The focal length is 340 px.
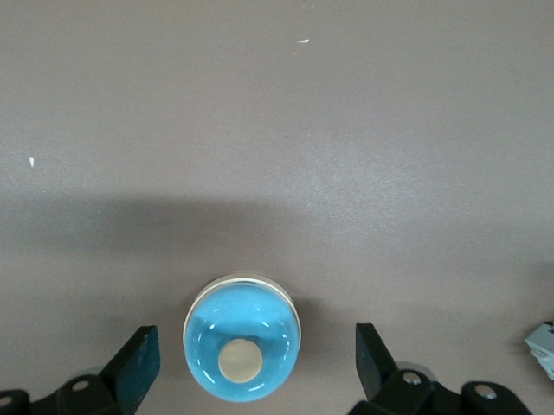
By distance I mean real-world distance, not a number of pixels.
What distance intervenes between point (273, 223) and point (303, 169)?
0.115ft

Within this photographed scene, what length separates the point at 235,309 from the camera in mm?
160

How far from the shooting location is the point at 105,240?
185 mm

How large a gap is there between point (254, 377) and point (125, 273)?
92 millimetres

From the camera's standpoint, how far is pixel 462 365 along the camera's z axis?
198 mm

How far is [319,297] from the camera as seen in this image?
7.60 inches

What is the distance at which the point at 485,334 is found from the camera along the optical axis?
199 mm

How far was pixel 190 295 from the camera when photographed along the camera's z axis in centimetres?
18.9

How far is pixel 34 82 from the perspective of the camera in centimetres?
18.3

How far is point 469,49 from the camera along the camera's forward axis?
19.7cm

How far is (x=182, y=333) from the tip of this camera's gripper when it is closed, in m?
0.052

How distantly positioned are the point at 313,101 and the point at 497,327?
0.568ft

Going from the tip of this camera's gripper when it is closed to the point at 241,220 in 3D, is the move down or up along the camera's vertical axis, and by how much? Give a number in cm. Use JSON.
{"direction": "up", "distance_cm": 5.3}

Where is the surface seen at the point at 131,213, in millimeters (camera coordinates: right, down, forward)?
(-82, 2, 186)

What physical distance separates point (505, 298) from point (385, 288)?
75mm

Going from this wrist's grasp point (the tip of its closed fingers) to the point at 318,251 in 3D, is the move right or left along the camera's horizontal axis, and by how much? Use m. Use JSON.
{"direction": "right", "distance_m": 0.034}

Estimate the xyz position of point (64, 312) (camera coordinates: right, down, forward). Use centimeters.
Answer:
(-11.9, 5.8, 18.4)

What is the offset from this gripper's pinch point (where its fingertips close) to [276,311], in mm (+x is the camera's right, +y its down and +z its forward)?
(10, -9, 1)

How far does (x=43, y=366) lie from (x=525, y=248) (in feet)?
0.939

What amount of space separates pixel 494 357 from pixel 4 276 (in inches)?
11.24

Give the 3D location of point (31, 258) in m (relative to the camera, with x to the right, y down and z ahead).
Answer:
(-0.137, 0.027, 0.183)

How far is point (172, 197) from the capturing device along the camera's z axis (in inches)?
7.38
